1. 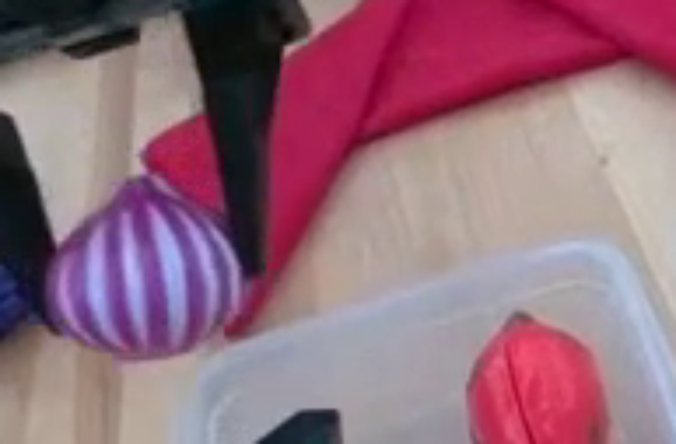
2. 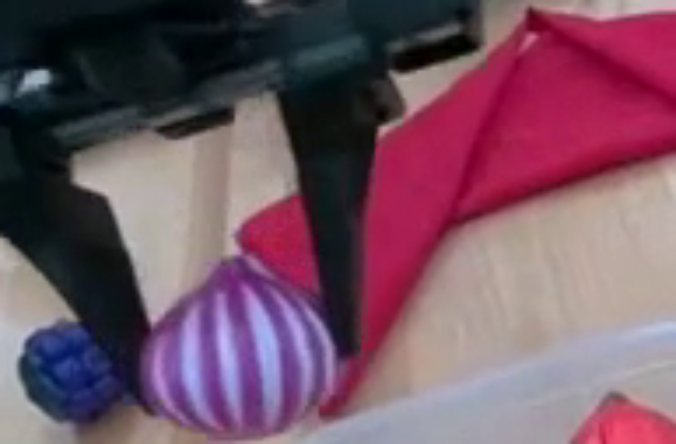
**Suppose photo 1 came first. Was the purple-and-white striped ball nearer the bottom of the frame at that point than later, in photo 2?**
no

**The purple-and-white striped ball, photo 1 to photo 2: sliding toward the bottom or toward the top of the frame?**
toward the bottom

